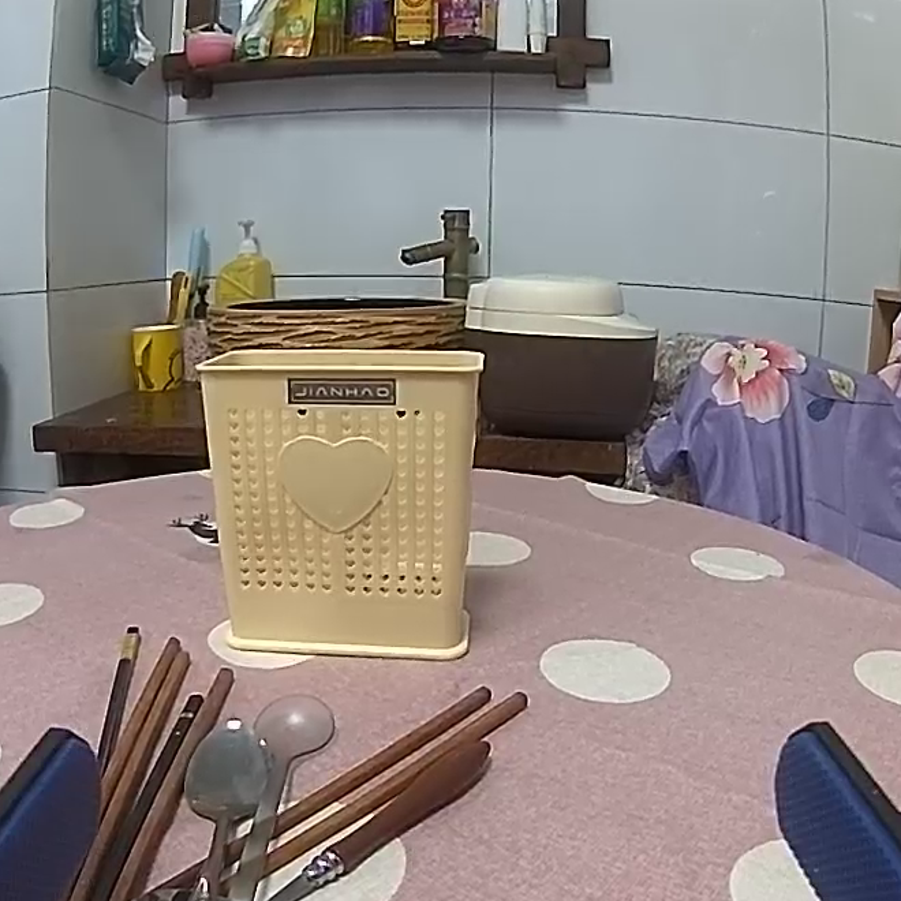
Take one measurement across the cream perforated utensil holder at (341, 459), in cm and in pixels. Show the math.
Actual span ≈ 13.0 cm
Edges: (216, 500), (468, 506)
Span in pixels = √((468 - 216)² + (506 - 500)²) = 252 px
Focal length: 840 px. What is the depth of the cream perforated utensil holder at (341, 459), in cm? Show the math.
Depth = focal length × actual span / span in pixels = 840 × 13.0 / 252 = 43.3 cm
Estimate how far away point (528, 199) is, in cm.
135.8
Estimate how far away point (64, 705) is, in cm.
37.6
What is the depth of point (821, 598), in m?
0.514
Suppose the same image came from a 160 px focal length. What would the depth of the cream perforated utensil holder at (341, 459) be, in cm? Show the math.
Depth = focal length × actual span / span in pixels = 160 × 13.0 / 252 = 8.3 cm
